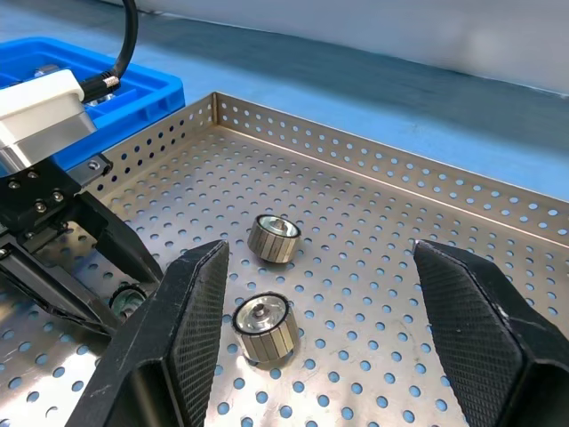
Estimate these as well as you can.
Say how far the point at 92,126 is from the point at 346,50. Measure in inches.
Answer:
roughly 22.7 in
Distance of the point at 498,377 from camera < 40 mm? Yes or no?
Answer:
no
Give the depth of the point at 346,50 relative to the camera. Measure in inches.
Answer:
roughly 24.6 in
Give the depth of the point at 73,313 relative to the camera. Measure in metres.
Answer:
roughly 0.173 m
